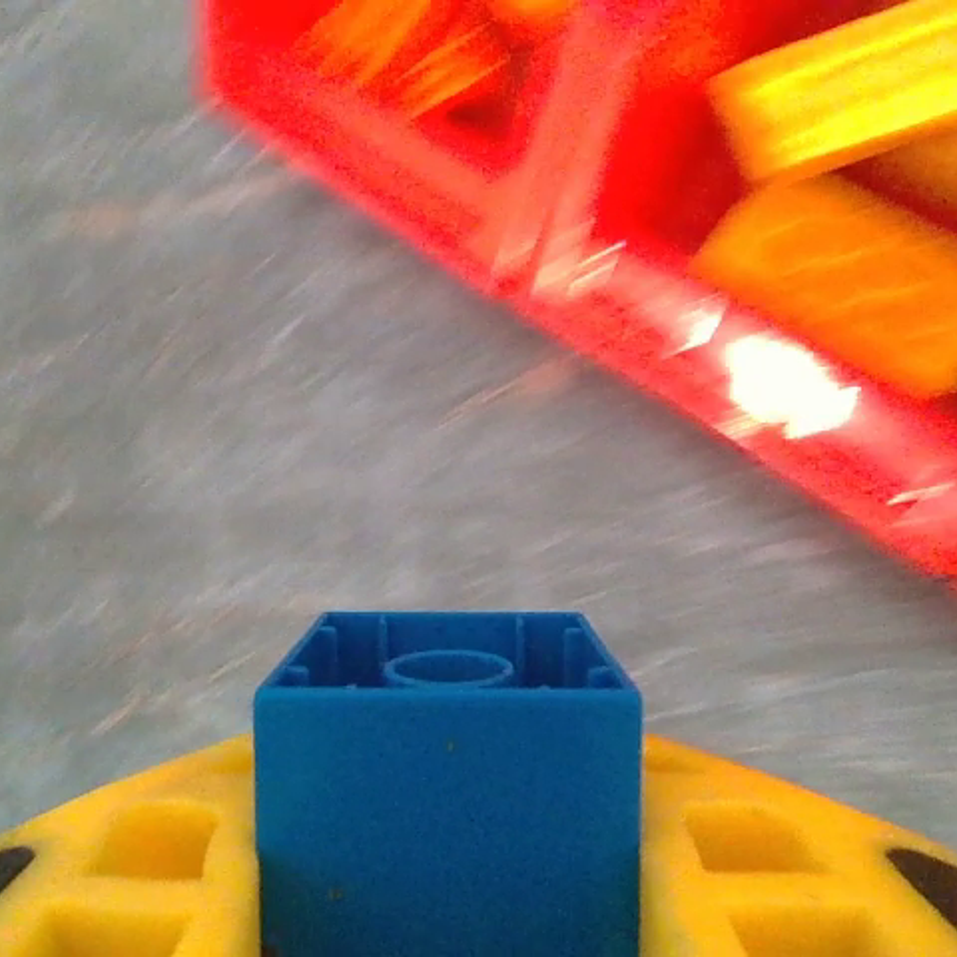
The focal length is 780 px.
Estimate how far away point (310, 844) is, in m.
0.06
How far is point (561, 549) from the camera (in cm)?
21.3
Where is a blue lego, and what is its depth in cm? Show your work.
Pixel: (395, 712)
Edge pixels: (256, 784), (638, 784)
Size in pixels = 638 - 256 = 382 px
Real size ≈ 3.0 cm
Depth = focal length · real size / size in pixels = 780 · 3.0 / 382 = 6.1 cm
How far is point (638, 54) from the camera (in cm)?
15.4
